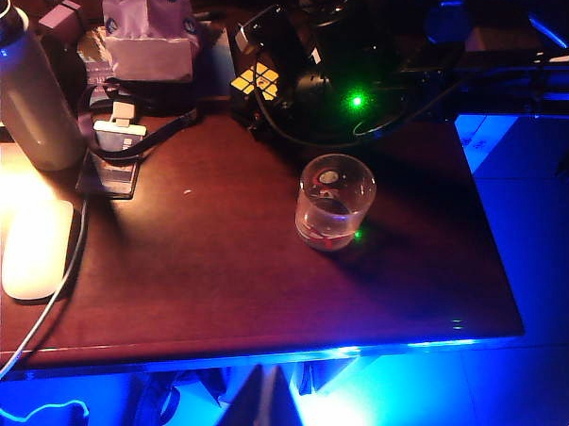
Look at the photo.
Query: Is the tool tip left of the mouse? Return a boolean.
Result: False
Query: gripper pushed 500 mm where it points... still short of the mouse? Return a boolean.
Result: False
